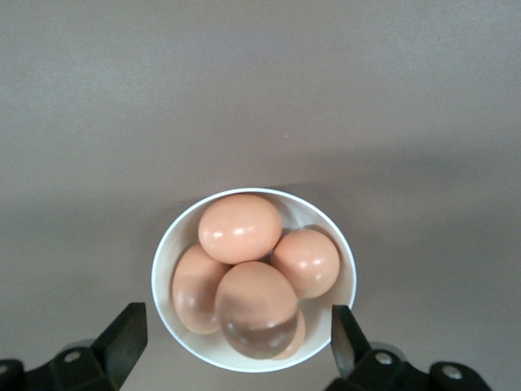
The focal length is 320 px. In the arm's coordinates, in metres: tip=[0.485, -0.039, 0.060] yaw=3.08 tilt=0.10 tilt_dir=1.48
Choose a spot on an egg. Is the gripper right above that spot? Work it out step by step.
Egg: at (255, 307)
Where the gripper would land: (241, 311)
Error right in the picture: about 0.008 m
Error up in the picture: about 0.006 m
Picture right, in the arm's axes = (cos(yaw), sin(yaw)) = (cos(3.08), sin(3.08)) = (-0.998, 0.062)
Picture up, in the arm's axes = (-sin(yaw), cos(yaw)) = (-0.062, -0.998)
Move = error right * picture right + error up * picture up = 0.008 * (-0.998, 0.062) + 0.006 * (-0.062, -0.998) = (-0.008, -0.005) m
Goal = tip + move = (0.485, -0.039) + (-0.008, -0.005) = (0.477, -0.044) m
Length of the move = sqrt((-0.008)^2 + (-0.005)^2) = 0.009 m
Lined up (within 0.02 m)? 0.009 < 0.02, so yes
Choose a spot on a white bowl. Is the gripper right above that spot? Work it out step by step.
White bowl: at (168, 268)
Where the gripper would land: (241, 311)
Error right in the picture: about -0.047 m
Error up in the picture: about 0.010 m
Picture right, in the arm's axes = (cos(yaw), sin(yaw)) = (cos(3.08), sin(3.08)) = (-0.998, 0.062)
Picture up, in the arm's axes = (-sin(yaw), cos(yaw)) = (-0.062, -0.998)
Move = error right * picture right + error up * picture up = -0.047 * (-0.998, 0.062) + 0.010 * (-0.062, -0.998) = (0.046, -0.013) m
Goal = tip + move = (0.485, -0.039) + (0.046, -0.013) = (0.531, -0.052) m
Length of the move = sqrt(0.046^2 + (-0.013)^2) = 0.048 m
Lined up (within 0.02 m)? 0.048 >= 0.02, so no
